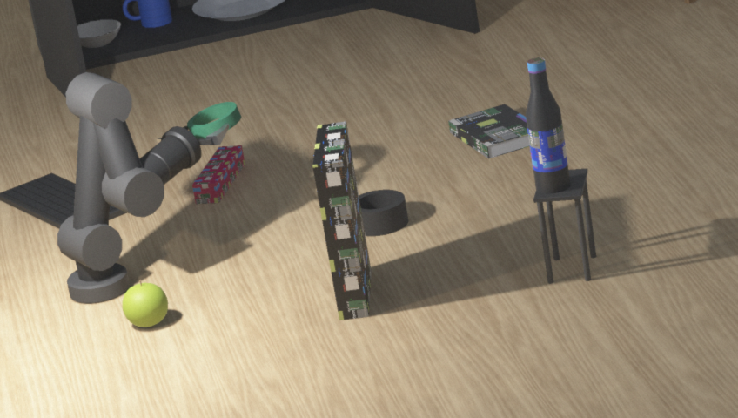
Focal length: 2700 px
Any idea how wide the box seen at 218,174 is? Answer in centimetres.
6 cm
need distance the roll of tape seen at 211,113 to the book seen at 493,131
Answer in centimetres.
60 cm
